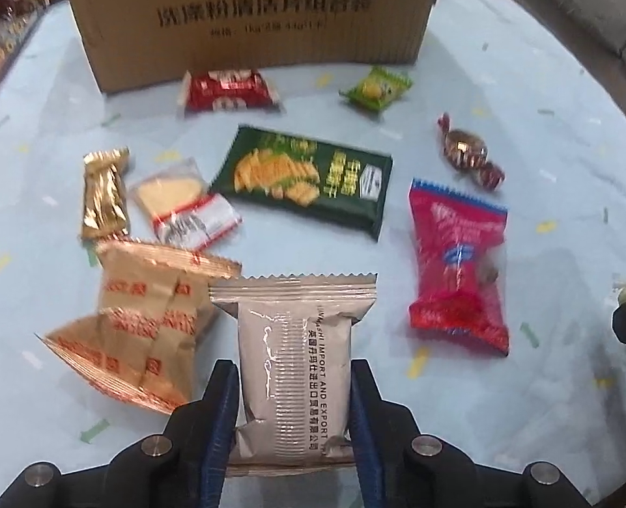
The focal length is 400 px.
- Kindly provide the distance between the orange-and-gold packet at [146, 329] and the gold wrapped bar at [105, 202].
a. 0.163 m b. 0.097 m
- b
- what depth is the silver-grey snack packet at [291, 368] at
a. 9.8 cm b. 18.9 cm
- a
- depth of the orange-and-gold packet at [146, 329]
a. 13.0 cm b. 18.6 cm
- a
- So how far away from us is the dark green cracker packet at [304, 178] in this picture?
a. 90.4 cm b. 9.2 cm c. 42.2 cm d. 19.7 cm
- d
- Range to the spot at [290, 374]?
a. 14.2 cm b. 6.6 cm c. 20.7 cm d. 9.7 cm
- d
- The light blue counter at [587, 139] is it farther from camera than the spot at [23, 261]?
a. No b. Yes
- b
